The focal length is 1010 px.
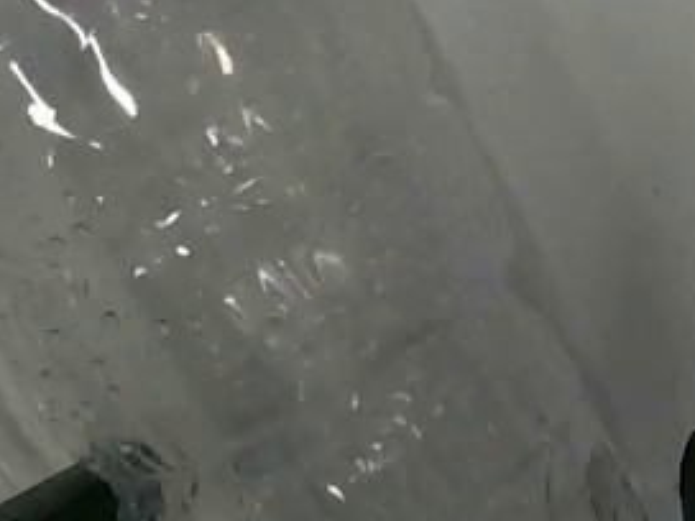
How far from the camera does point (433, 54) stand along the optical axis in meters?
0.152

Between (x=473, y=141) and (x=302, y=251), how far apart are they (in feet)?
0.101

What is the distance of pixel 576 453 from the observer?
0.158m

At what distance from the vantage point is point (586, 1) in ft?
0.483

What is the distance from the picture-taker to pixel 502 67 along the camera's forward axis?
151 mm

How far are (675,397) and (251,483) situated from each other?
0.068 m

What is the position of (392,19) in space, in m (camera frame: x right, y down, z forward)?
(0.007, -0.035, 0.152)

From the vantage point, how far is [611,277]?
155 millimetres

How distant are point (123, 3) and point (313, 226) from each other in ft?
0.134

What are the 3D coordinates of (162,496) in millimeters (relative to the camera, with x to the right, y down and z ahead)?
(-28, 36, 154)

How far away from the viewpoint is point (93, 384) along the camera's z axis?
15.8 centimetres

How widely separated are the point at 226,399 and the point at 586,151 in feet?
0.215

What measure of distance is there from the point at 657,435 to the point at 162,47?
9.7 cm

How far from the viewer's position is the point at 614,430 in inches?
6.28

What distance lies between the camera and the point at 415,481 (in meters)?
0.154

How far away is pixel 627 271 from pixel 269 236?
0.180 feet

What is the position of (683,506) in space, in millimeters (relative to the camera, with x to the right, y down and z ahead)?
(52, 38, 150)

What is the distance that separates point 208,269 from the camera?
0.150 m
